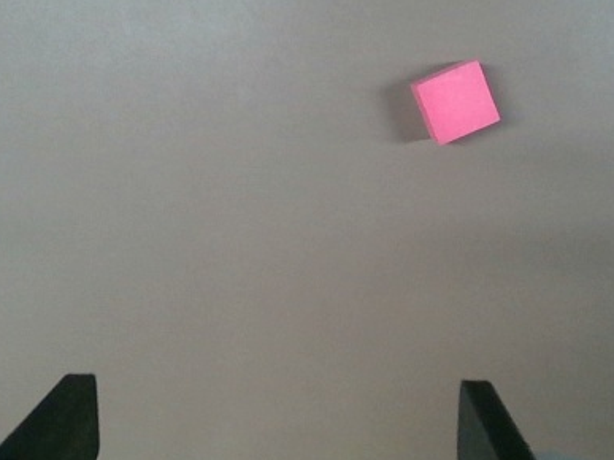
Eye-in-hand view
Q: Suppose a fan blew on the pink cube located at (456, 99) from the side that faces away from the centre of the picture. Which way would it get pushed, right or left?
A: Left.
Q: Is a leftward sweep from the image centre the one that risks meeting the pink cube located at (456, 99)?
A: No.
